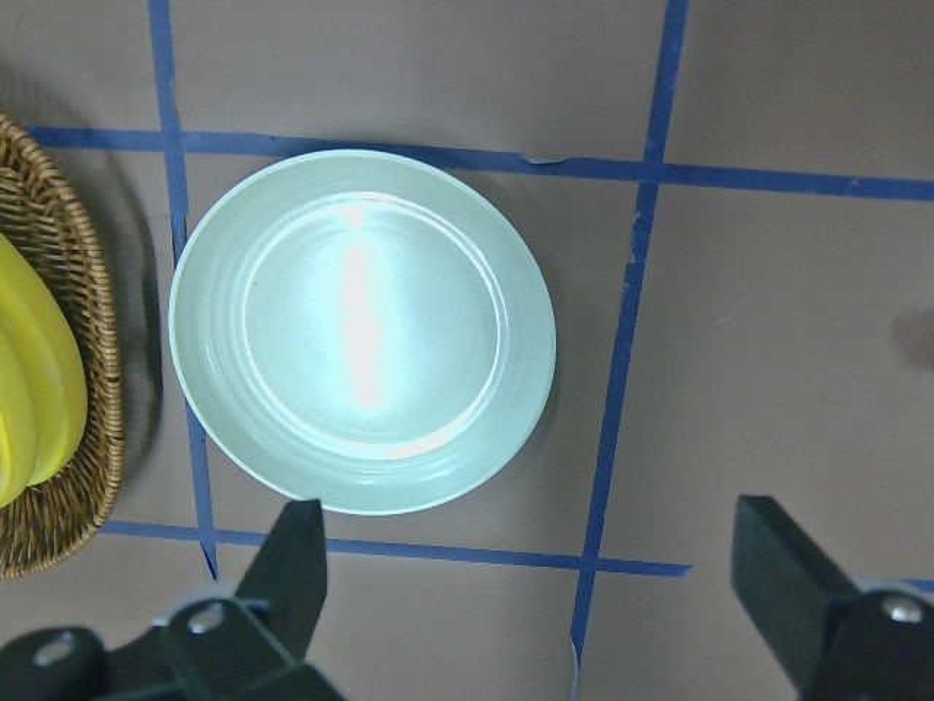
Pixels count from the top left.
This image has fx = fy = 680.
From the camera, how far is the plate located at [361, 320] in centimetres? Just the number.
36.3

For a straight-on approach to the plate located at [361, 320], what lateral and vertical repositioning does the gripper need first in centimetres?
left: 7.9, then up: 1.1

